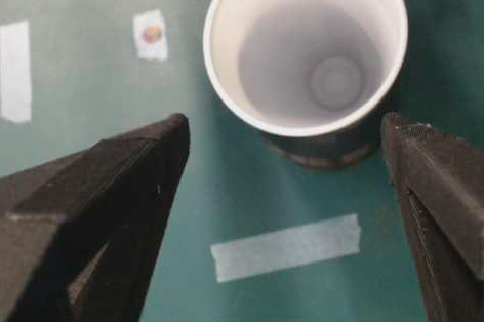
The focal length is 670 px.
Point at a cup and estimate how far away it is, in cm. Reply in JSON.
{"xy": [310, 40], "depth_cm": 31.5}
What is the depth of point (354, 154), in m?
0.311
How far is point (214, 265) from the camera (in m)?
0.319
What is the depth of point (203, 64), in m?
0.358
